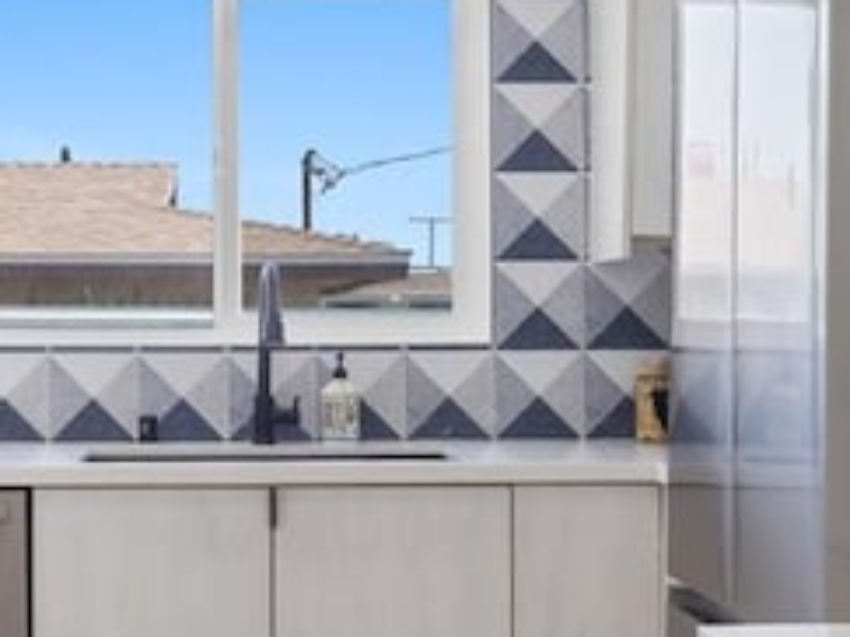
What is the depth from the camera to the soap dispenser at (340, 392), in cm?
383.5
